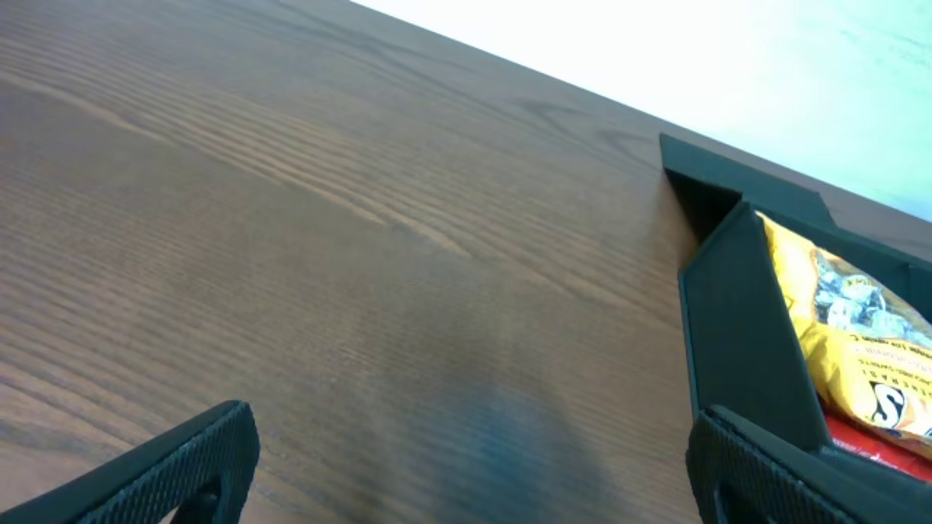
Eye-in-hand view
- the packet at (862, 329) fingertip range: 25.0 cm
